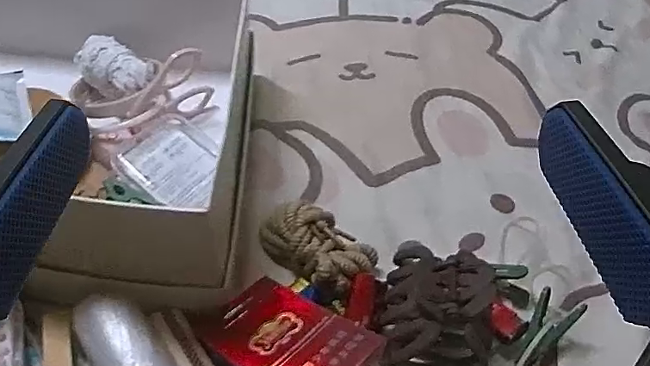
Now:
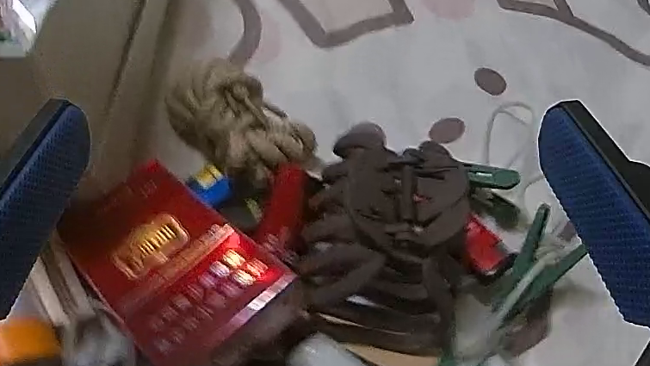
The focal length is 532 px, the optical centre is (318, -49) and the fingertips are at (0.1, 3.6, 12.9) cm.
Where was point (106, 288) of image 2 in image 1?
[245, 365]
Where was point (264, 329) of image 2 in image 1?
out of view
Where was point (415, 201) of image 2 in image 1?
[458, 289]
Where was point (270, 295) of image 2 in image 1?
[367, 356]
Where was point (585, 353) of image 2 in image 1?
out of view
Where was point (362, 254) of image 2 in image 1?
[423, 325]
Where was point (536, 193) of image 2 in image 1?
[541, 280]
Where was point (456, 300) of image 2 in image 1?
[489, 357]
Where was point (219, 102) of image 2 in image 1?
[307, 233]
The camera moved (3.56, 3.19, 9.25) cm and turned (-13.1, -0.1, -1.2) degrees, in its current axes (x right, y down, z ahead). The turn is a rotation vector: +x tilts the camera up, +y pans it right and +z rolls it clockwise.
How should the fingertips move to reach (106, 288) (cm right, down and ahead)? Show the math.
Same point in image 1: (245, 365)
Lens distortion: too large to triangulate
Depth: about 14.8 cm
Right of the camera: about -7.4 cm
Down from the camera: about 11.8 cm
From the fingertips = (right, down, depth) - fingertips = (-7.4, 11.8, 14.8) - (0.1, 3.6, 12.9) = (-7.5, 8.2, 1.9) cm
Between the fingers? no
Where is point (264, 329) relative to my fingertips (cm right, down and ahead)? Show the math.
Same point in image 1: out of view, so can't triangulate
Depth: about 13.9 cm
Right of the camera: about -1.7 cm
Down from the camera: about 12.2 cm
From the fingertips = (right, down, depth) - fingertips = (-1.7, 12.2, 13.9) - (0.1, 3.6, 12.9) = (-1.8, 8.6, 1.0) cm
Between the fingers? no
